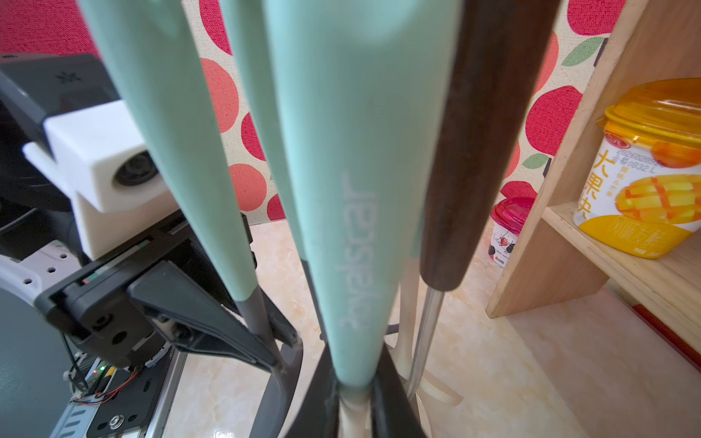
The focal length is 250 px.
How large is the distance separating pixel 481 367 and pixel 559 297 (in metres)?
0.181

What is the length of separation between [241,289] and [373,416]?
0.067 meters

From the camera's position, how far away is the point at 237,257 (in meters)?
0.093

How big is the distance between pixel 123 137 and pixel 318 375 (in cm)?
9.6

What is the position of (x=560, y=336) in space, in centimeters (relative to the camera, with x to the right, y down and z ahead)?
(31.5, 17.8, 37.1)

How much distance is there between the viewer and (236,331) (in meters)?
0.121

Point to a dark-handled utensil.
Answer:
(485, 151)

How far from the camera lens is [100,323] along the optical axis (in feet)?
0.383

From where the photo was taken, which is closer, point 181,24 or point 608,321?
point 181,24

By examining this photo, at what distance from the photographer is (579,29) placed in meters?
0.436

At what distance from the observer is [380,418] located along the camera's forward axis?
60 millimetres

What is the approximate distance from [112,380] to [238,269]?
447 millimetres

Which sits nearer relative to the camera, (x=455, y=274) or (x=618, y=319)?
(x=455, y=274)

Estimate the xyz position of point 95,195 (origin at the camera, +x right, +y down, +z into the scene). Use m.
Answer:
(-0.087, -0.005, 0.083)

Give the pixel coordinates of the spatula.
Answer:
(352,189)

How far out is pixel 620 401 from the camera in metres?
0.310

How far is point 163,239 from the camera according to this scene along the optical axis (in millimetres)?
138

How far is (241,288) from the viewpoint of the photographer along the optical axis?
0.102 meters

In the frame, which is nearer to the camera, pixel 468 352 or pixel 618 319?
pixel 468 352
